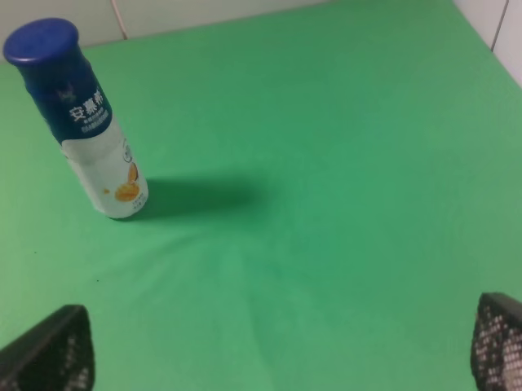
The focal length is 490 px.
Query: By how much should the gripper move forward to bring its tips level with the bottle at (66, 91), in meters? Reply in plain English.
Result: Along the tool axis, the bottle at (66, 91) sits beyond the tool tip by 0.23 m.
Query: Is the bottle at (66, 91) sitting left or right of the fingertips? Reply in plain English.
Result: The side of the gripper that the bottle at (66, 91) is on is the left.
